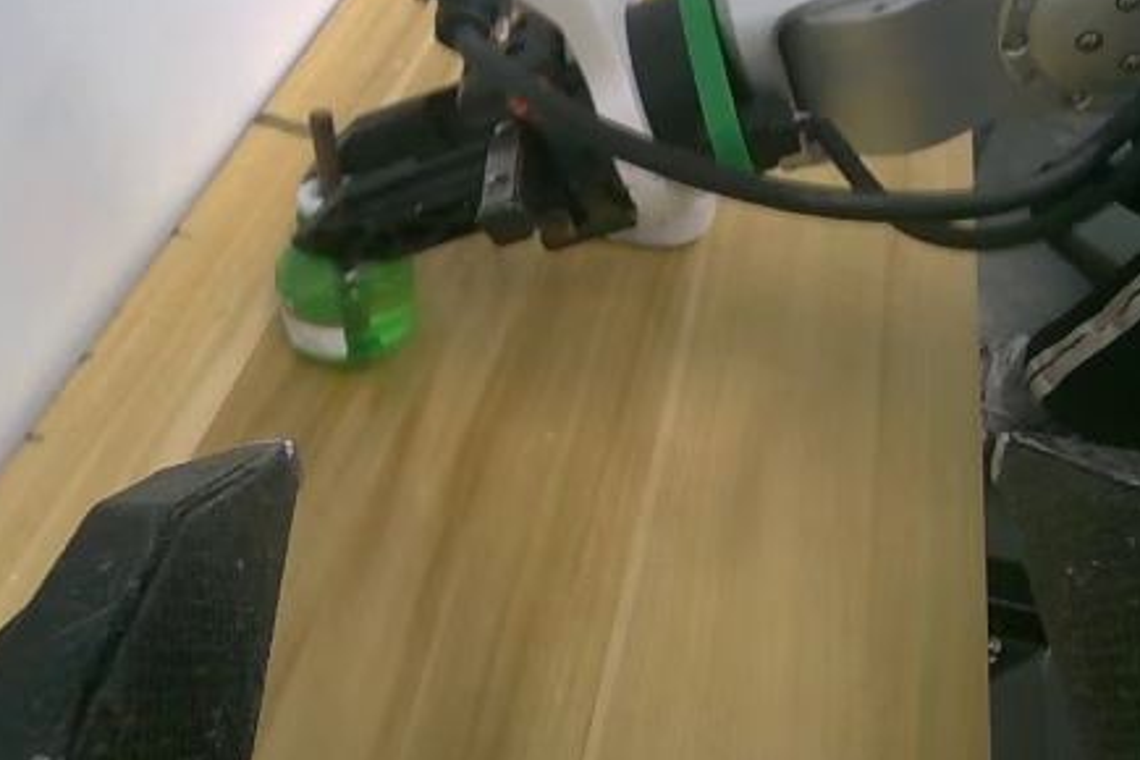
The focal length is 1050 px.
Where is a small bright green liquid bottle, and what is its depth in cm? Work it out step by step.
Position in the image: (349, 318)
Opposite edges: (281, 301), (414, 318)
Size in the image = sqrt((414 - 281)**2 + (318 - 301)**2) = 134 px
Actual size ~ 4.3 cm
Distance = focal length * actual size / size in the image = 1050 * 4.3 / 134 = 33.7 cm
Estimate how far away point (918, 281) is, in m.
0.369
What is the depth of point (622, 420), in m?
0.325
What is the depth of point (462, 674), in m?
0.270
